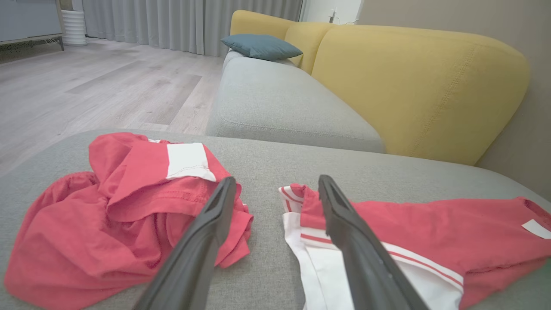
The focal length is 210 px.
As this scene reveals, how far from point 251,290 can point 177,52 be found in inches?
141.88

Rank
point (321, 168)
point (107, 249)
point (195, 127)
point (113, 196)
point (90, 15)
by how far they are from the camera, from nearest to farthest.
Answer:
point (107, 249)
point (113, 196)
point (321, 168)
point (195, 127)
point (90, 15)

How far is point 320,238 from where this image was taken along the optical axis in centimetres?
20.1

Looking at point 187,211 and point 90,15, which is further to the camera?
point 90,15

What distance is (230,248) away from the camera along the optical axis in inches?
7.19

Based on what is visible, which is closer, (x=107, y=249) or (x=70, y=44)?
(x=107, y=249)

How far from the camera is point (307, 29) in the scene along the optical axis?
5.590 ft

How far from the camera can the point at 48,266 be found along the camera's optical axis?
14.0cm

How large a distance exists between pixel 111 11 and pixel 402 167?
4.054m

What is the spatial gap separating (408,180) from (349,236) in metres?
0.365

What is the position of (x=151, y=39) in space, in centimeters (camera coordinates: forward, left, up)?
(301.0, 182.1, 183.5)

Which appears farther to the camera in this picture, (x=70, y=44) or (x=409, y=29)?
(x=70, y=44)

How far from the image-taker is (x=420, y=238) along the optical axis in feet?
0.729

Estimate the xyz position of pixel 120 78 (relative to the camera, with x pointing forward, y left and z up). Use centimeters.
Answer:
(165.0, 125.2, 69.7)

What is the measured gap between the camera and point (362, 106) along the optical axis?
0.876m

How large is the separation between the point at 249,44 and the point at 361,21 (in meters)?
0.849

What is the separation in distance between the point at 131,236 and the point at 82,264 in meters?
0.035

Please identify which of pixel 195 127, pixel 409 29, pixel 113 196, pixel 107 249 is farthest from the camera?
pixel 195 127

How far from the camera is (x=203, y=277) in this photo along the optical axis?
0.208 feet

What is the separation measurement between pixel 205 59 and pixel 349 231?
3.356m

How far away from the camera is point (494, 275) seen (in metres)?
0.201

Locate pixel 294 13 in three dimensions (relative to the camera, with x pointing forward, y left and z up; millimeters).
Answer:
(3126, -278, 2291)

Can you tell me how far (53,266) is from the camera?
0.460ft
